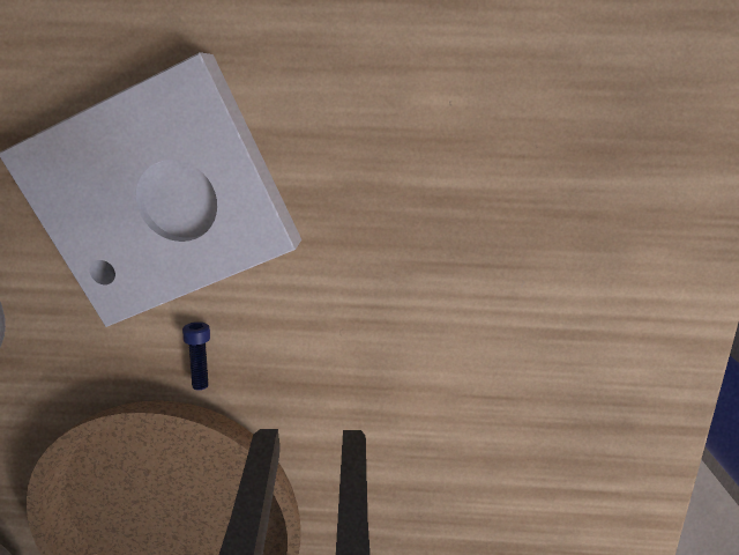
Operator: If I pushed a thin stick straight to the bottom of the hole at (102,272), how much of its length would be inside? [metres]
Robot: 0.011 meters
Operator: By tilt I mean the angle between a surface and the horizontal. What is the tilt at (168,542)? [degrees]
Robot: 0°
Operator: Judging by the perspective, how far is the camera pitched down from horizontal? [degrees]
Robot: 71°
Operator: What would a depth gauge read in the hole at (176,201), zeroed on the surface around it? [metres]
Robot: 0.005 meters
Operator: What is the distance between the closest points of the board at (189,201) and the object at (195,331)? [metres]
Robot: 0.012 meters
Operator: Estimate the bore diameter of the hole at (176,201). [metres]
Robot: 0.026 meters
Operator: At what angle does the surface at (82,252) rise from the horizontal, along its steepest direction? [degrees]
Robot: 0°
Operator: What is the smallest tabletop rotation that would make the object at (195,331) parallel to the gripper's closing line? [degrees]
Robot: 88°
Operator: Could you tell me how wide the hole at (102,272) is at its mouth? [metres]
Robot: 0.009 meters
